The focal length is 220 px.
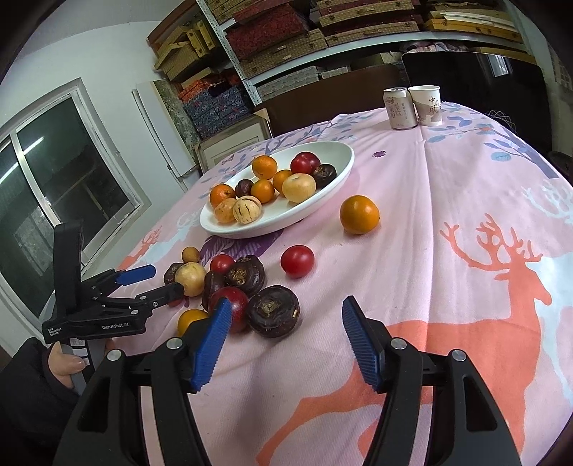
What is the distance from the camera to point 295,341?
0.149m

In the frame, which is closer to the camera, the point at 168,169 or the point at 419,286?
the point at 419,286

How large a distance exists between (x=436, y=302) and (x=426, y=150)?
0.266 meters

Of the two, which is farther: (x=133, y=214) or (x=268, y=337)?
(x=133, y=214)

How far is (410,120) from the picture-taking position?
358 mm

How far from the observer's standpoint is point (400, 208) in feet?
0.684

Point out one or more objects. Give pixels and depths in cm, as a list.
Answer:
- orange (359,214): 19.4 cm
- desk (465,200): 16.7 cm
- red plum (239,304): 16.7 cm

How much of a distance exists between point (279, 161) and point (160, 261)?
0.297 meters

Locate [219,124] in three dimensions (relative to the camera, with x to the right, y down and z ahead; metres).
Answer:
(-0.513, -0.899, 1.422)

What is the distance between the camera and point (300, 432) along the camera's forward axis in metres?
0.095

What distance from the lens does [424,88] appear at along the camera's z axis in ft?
1.046

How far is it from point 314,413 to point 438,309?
10.4 centimetres

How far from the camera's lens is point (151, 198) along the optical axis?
1.258m

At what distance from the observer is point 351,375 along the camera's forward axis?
0.115 meters

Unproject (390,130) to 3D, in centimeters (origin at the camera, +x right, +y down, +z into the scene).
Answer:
(22.1, -24.5, 39.2)

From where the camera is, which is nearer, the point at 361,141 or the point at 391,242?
the point at 391,242

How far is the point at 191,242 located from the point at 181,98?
1.664 meters

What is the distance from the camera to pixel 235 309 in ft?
0.537
